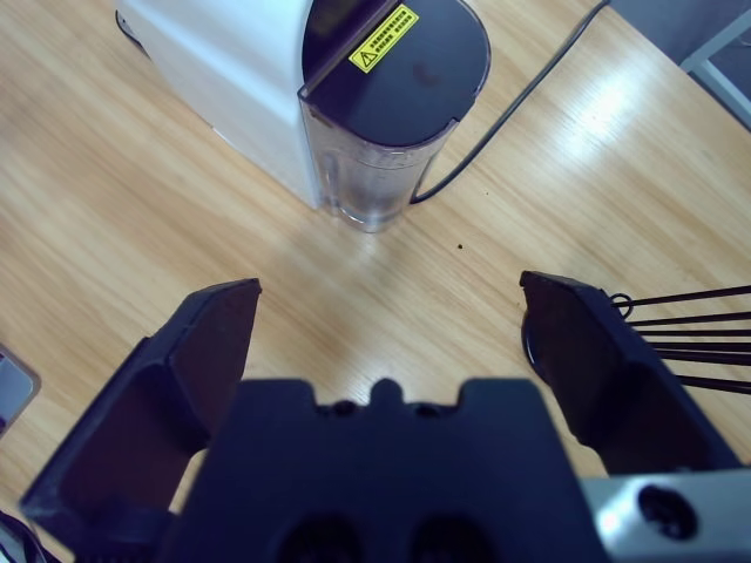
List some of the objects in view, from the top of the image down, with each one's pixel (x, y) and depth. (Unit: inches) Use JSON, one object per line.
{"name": "white paper shredder machine", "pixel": [349, 104], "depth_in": 6.9}
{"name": "black cable", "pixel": [415, 198], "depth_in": 13.6}
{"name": "gray smartphone", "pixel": [19, 385], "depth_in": 11.2}

